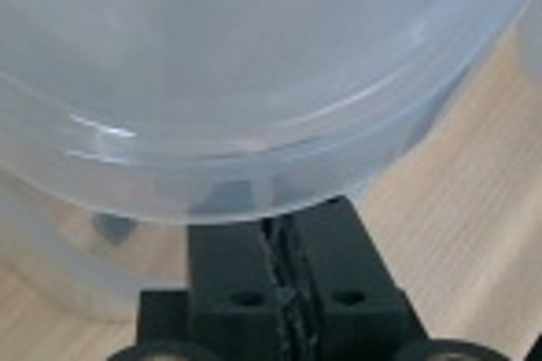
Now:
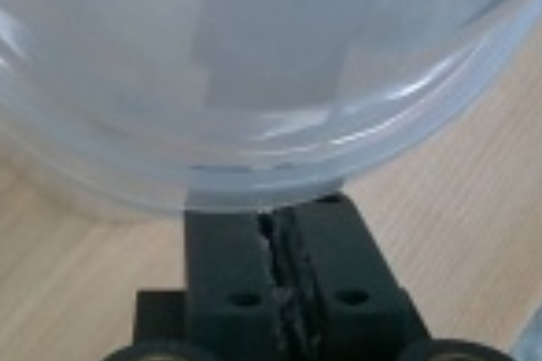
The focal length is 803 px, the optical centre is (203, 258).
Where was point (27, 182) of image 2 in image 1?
[31, 285]
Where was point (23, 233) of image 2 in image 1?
[26, 331]
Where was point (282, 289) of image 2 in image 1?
on the gripper
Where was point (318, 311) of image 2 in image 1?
on the gripper
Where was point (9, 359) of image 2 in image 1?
out of view
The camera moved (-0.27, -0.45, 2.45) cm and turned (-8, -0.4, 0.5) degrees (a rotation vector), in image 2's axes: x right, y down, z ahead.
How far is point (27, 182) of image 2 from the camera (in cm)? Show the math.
Same point in image 1: (31, 285)
Lens distortion: small
With the camera's turn undone = (31, 285) rotated by (8, 0.4, -0.5) degrees = (36, 174)
Parallax in x = 36 − 27 = 9 px, too small to triangulate
Estimated depth ≈ 20.5 cm
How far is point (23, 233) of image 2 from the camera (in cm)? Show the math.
Same point in image 1: (26, 331)
Lens distortion: small
With the camera's turn undone = (26, 331) rotated by (8, 0.4, -0.5) degrees = (33, 220)
Parallax in y = 220 − 233 = -13 px
Pixels from centre = 220 − 258 = -38 px
Depth = (focal length × move down − pixels from centre × move ahead) / parallax = (803 × (-0.45) − (-38) × 2.45) / (-13) = (-361.35 − (-93.1)) / (-13) = -268.25 / (-13) = 20.6 cm
